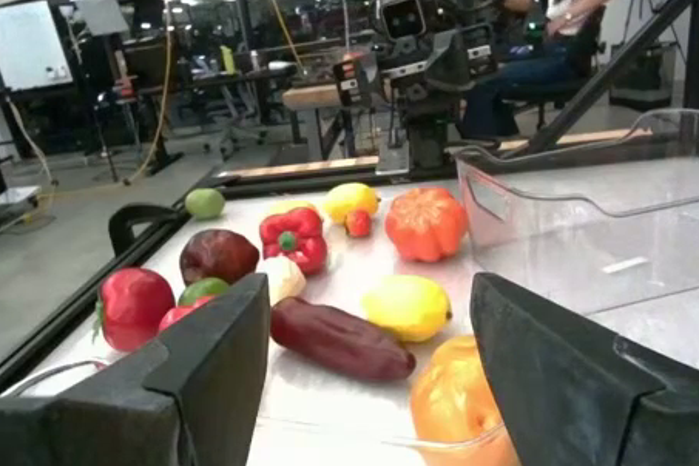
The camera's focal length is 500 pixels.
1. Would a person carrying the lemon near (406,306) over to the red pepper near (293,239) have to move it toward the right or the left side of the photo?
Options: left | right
left
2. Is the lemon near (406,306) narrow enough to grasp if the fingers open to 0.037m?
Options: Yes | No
No
